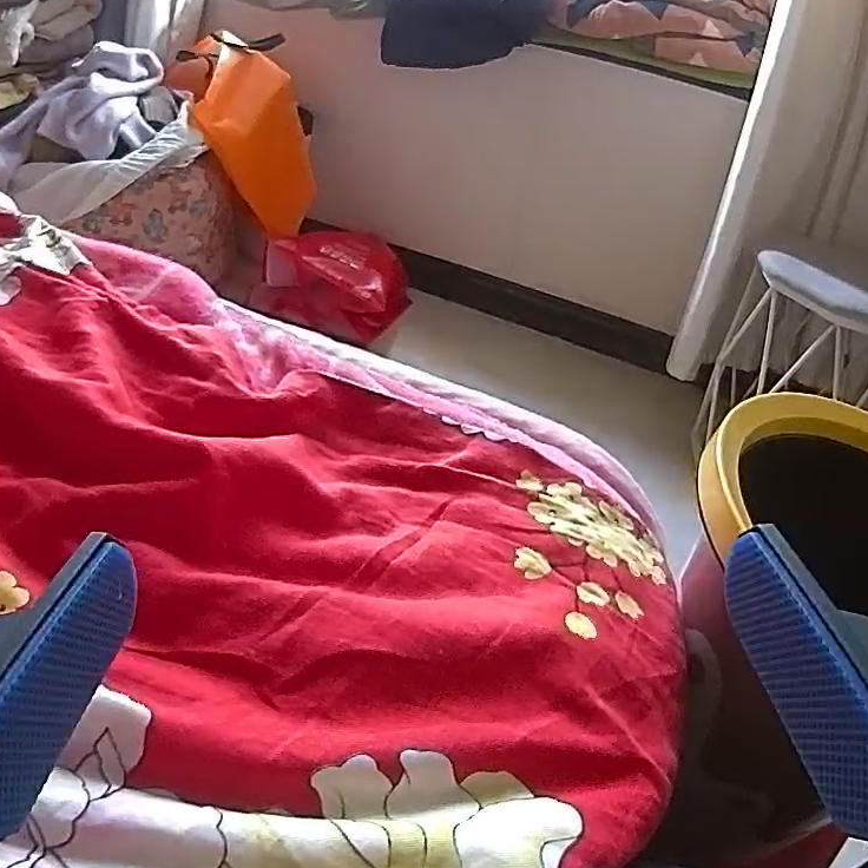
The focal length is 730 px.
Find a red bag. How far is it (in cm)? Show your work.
Location: (339, 284)
Edges: (265, 258), (408, 303)
Apparent size = sqrt((408 - 265)^2 + (303 - 258)^2) = 150 px
Real size: about 33.9 cm
Depth = focal length * real size / apparent size = 730 * 33.9 / 150 = 165.0 cm
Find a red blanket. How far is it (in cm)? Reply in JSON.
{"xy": [377, 737], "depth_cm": 22.7}
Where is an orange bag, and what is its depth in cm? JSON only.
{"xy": [241, 93], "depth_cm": 144.0}
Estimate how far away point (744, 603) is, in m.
0.100
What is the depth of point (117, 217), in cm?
135.5
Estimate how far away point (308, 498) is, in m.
0.331
